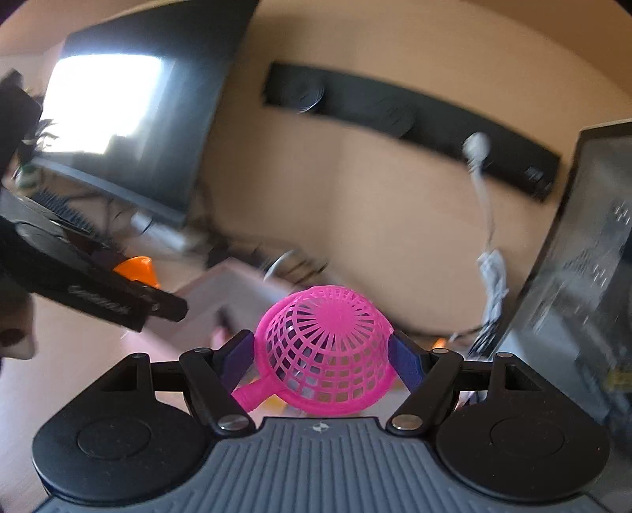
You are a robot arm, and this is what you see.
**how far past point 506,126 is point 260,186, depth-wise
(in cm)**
by 17.9 centimeters

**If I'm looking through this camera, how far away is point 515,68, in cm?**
It's roughly 30.2 centimeters from the lens.

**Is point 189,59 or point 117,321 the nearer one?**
Point 117,321.

